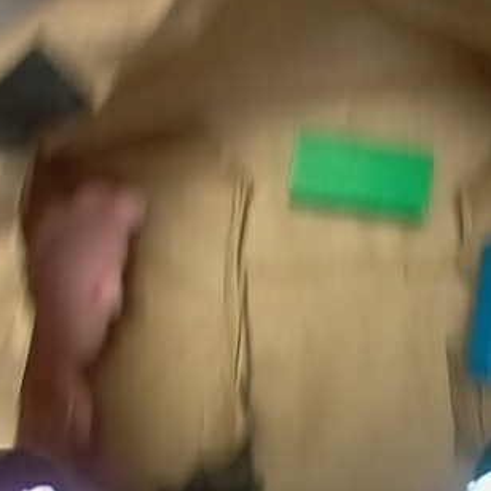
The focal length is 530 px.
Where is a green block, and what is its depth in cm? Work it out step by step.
Position in the image: (349, 174)
Endpoints: (291, 167), (430, 185)
Apparent size = √((430 - 291)² + (185 - 167)²) = 140 px
True size ≈ 6.2 cm
Distance = focal length · true size / apparent size = 530 · 6.2 / 140 = 23.5 cm
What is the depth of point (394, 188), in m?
0.230
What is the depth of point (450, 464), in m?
0.237
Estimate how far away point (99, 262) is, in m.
0.218
